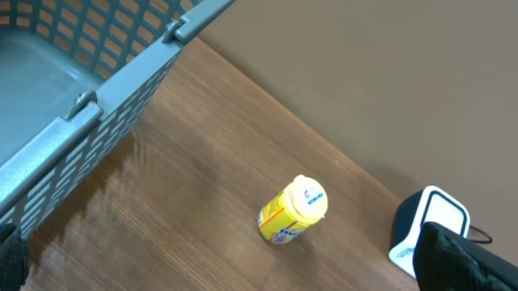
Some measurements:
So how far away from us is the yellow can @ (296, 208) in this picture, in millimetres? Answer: About 471mm from the camera.
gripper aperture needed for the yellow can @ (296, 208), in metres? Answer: Maybe 0.05m.
